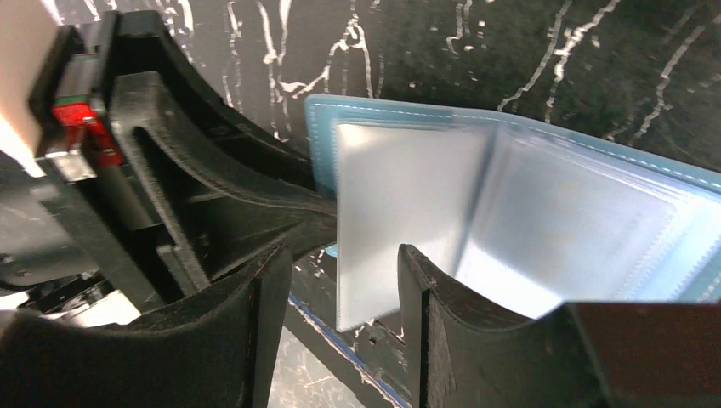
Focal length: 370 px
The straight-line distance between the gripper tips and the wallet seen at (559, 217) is 3.3 inches.
